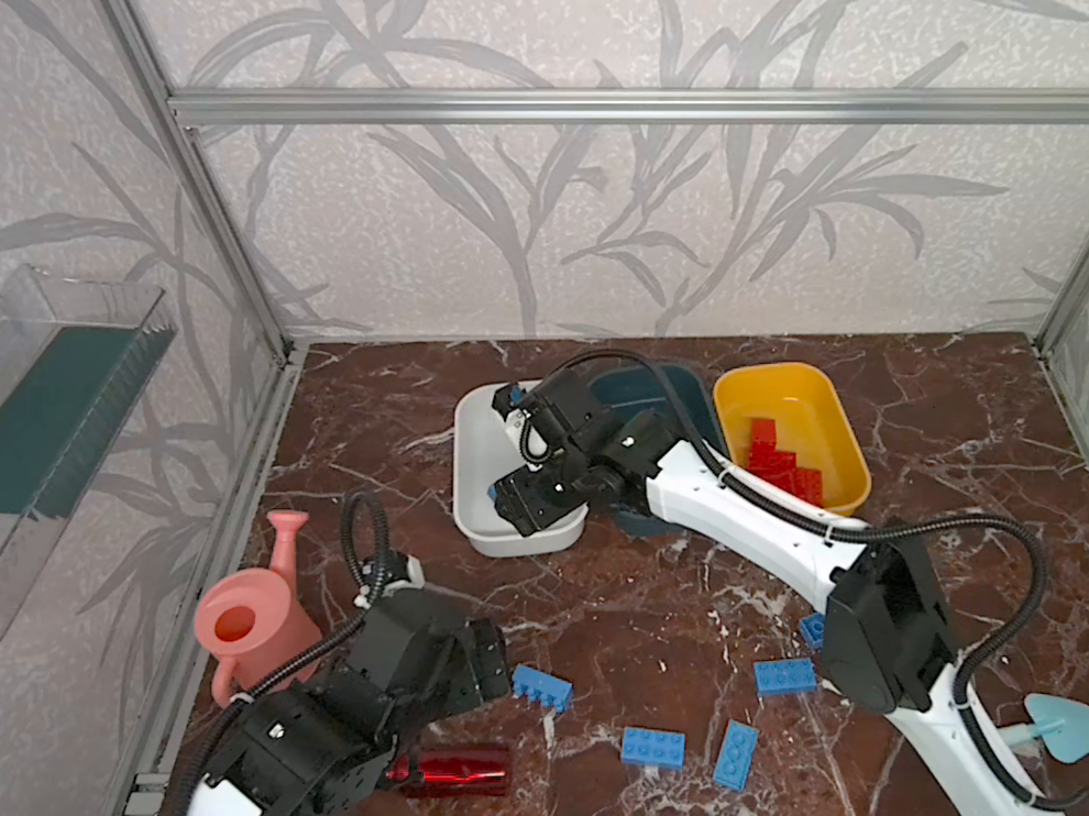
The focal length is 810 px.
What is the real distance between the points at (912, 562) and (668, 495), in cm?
19.3
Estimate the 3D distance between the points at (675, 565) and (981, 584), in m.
0.370
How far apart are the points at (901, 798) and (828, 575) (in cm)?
39.3
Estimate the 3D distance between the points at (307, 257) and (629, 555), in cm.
62.3
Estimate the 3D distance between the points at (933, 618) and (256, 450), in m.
0.935
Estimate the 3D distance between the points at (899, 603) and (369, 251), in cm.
86.3
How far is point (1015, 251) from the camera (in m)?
1.155
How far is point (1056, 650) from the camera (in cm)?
92.4
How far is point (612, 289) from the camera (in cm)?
120.5
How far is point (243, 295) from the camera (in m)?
1.141
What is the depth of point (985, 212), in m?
1.110
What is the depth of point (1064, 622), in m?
0.944
